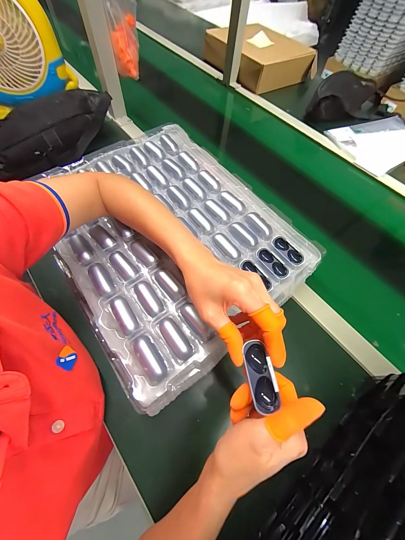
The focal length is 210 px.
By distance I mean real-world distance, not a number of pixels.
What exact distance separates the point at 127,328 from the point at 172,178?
295mm

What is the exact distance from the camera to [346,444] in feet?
0.82

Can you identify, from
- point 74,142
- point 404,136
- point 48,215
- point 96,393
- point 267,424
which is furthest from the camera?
point 404,136

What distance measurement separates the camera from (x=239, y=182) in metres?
0.41

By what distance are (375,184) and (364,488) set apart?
2.127ft

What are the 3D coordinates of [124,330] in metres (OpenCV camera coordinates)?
(-0.105, 0.082, 0.288)

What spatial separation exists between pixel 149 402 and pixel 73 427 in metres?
0.09

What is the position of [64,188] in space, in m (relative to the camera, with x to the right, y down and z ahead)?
(-0.187, -0.111, 0.292)

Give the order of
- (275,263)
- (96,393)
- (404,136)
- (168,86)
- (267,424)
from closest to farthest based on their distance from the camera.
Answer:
(267,424)
(96,393)
(275,263)
(404,136)
(168,86)

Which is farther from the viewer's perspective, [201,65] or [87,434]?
[201,65]

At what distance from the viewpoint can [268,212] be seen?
0.39 metres

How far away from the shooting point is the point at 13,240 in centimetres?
21.2

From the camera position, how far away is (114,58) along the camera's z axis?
1.699ft

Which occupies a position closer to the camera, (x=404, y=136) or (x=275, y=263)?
(x=275, y=263)

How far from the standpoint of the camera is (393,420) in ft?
0.74

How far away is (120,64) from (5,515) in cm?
77.0

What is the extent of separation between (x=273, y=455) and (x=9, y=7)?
34.47 inches

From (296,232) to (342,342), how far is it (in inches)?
7.88

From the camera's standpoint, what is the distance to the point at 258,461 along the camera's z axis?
162mm

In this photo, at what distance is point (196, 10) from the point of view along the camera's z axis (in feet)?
4.34

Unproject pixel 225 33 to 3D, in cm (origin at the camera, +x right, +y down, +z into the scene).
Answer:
(8.1, -84.5, 76.9)

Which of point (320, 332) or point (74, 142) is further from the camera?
point (74, 142)

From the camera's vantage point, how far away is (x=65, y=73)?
1.817ft
